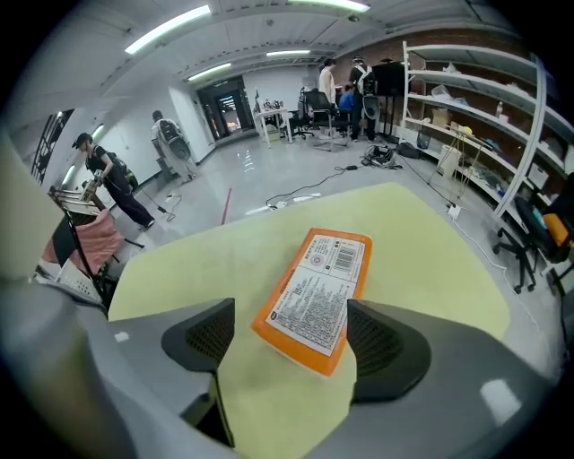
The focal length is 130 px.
What's the z-distance of the spot at pixel (x=369, y=214) from the camera? Roughly is fine. Don't use digits. Twenty-eight centimetres.
Point to an orange box. (Use "NOT_FOUND" if it's out of view.) (x=317, y=301)
